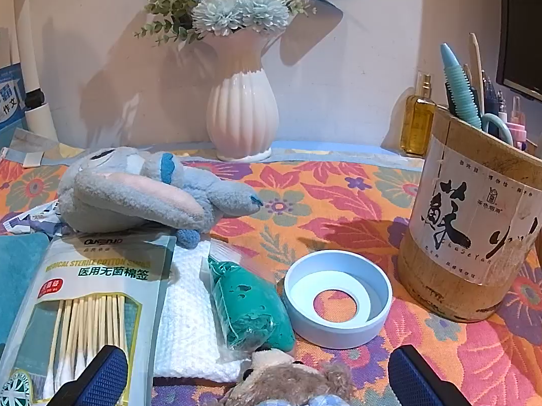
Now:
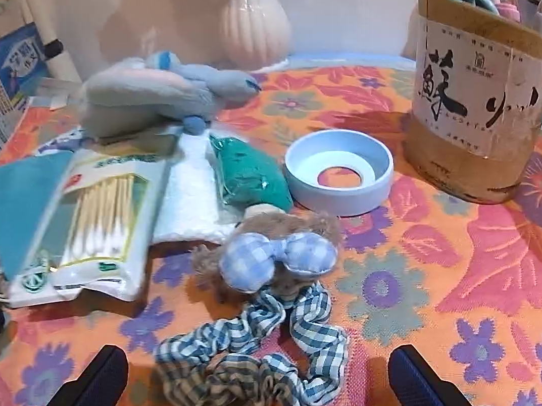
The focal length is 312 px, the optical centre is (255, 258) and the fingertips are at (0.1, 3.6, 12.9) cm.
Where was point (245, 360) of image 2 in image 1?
out of view
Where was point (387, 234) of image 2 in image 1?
[384, 366]
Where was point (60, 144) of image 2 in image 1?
[34, 223]
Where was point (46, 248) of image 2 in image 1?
[26, 366]
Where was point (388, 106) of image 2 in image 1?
[376, 213]
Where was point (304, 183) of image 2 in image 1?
[306, 317]
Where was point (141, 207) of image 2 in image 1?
[135, 336]
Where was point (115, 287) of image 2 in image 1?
out of view
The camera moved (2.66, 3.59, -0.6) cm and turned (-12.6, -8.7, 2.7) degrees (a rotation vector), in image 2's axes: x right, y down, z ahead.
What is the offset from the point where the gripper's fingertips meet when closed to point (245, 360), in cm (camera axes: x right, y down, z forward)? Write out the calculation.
In image 1: out of view, so can't triangulate
Estimated depth ≈ 11.4 cm
Right of the camera ≈ -0.4 cm
Down from the camera ≈ 3.9 cm
Offset = (right, down, depth) − fingertips = (-0.4, 3.9, 11.4) − (0.1, 3.6, 12.9) = (-0.5, 0.3, -1.5) cm
Would closing now pinch that exact spot? yes
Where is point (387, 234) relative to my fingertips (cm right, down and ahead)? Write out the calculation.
In image 1: (384, 366)
Lens distortion: too large to triangulate
Estimated depth ≈ 15.9 cm
Right of the camera ≈ 7.1 cm
Down from the camera ≈ -1.3 cm
Offset = (right, down, depth) − fingertips = (7.1, -1.3, 15.9) − (0.1, 3.6, 12.9) = (7.0, -4.9, 3.0) cm
Would closing now pinch that exact spot? no
